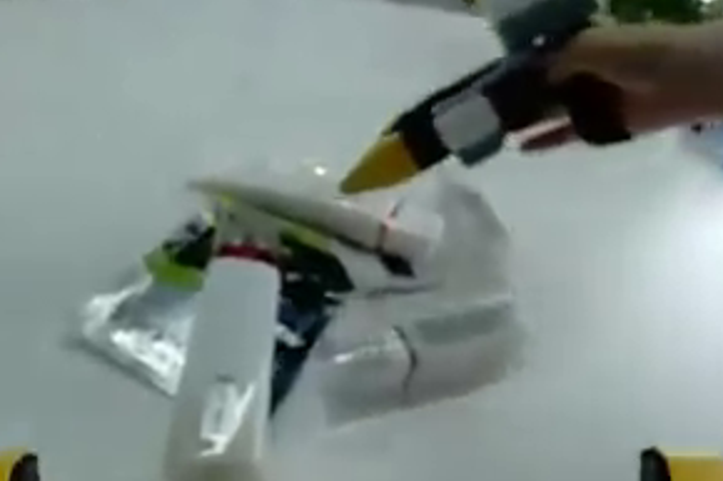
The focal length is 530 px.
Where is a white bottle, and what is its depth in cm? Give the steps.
Location: (225, 390)
Edges: (180, 385), (267, 392)
Apparent span = sqrt((267 - 180)^2 + (392 - 385)^2) = 87 px
Real span ≈ 3.6 cm
Distance from the camera = focal length * real span / apparent span = 530 * 3.6 / 87 = 21.9 cm
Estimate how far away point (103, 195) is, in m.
0.37
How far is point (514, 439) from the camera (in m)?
0.25
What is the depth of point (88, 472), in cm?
19.8
